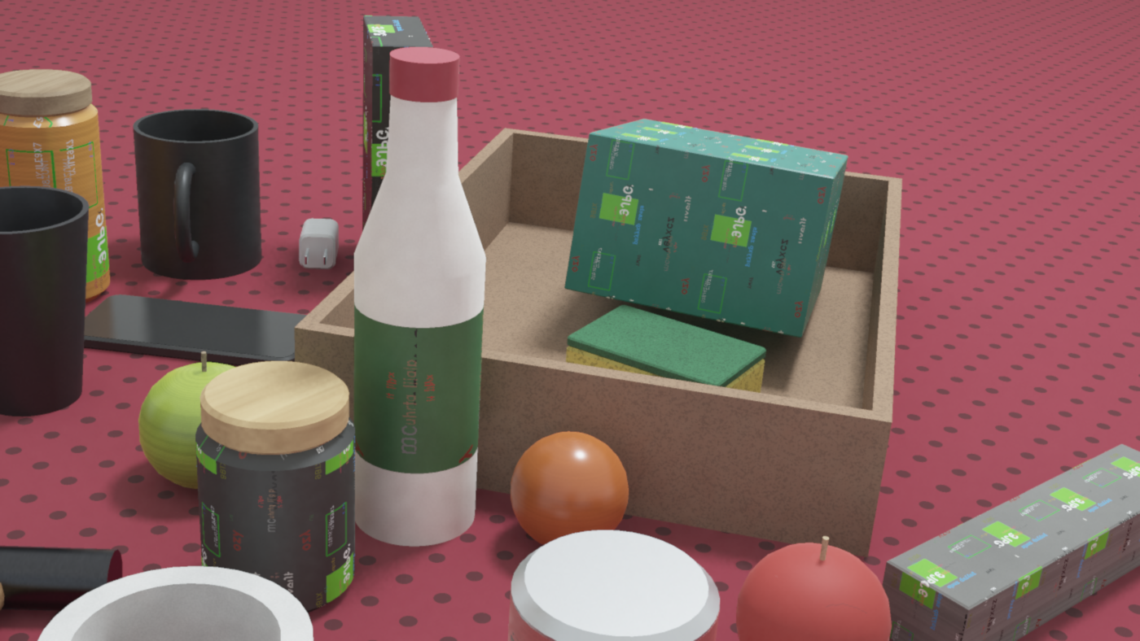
### need width of the bottle
Tell me briefly.
58 millimetres, roughly.

### How long is the bottle, measured along its longest visible side? Answer in a sentence.
It's about 235 millimetres long.

### Order the bottle and the phone by distance to the camera: which is closest? Answer in a sentence.
It looks like the bottle is nearer.

### How far into the scene is the box at pixel (705, 224), counting from the camera? Tell me briefly.
835 millimetres, roughly.

